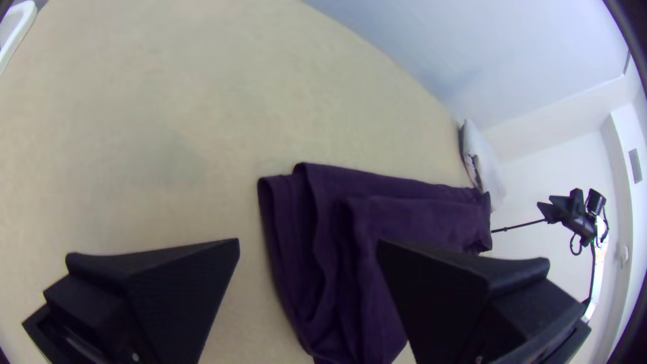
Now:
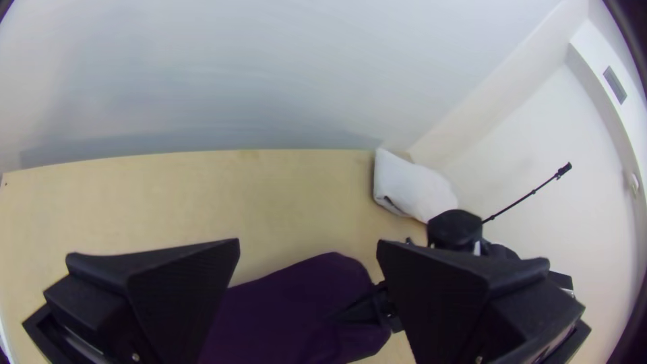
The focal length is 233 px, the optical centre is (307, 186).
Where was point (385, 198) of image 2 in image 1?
[473, 157]
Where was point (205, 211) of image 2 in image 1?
[378, 88]
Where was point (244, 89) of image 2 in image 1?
[400, 16]
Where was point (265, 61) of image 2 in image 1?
[430, 5]
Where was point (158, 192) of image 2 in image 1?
[339, 47]
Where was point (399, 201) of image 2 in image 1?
[481, 165]
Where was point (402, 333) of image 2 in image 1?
hidden
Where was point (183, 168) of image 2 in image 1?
[357, 43]
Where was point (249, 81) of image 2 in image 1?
[408, 12]
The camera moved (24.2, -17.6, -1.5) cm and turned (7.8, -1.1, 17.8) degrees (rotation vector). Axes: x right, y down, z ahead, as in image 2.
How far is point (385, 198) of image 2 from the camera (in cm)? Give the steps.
Same point in image 1: (473, 157)
Lens distortion: too large to triangulate
Depth by eye ≈ 53.4 cm
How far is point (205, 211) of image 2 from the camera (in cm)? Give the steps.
Same point in image 1: (378, 88)
Lens distortion: too large to triangulate
Depth by eye ≈ 36.0 cm
